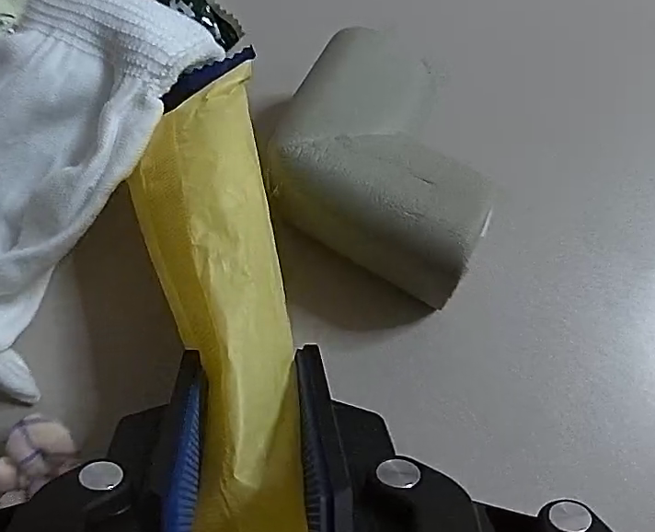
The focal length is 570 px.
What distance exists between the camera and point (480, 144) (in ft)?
0.592

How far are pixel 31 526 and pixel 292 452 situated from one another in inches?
2.15

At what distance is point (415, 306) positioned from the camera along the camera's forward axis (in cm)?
15.7

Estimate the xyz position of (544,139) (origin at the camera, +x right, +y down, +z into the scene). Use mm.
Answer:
(76, -42, 182)

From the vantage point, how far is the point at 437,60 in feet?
0.642

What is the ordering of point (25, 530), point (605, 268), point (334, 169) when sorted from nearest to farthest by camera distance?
point (25, 530), point (334, 169), point (605, 268)

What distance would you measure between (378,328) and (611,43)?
6.30 inches

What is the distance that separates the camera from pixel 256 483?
102 mm

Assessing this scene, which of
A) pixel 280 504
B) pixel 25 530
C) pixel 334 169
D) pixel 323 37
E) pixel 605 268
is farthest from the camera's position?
pixel 323 37

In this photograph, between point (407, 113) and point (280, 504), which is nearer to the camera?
point (280, 504)

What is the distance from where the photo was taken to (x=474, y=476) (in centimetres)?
13.9

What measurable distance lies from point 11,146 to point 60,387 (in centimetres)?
7.2

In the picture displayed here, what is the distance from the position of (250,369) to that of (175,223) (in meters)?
0.033

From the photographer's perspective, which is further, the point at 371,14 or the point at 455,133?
the point at 371,14

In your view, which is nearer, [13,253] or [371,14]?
[13,253]

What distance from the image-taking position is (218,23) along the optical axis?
0.554ft

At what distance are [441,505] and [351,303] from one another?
0.085 meters

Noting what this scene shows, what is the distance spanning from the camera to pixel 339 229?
0.142 metres

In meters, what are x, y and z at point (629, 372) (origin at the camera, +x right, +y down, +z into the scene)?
(0.091, 0.032, 0.150)

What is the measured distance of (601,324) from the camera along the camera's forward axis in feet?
0.512

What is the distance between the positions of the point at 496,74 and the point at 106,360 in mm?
164

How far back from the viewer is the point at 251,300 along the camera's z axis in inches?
4.46

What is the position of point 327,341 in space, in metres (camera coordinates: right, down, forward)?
(0.000, 0.020, 0.153)
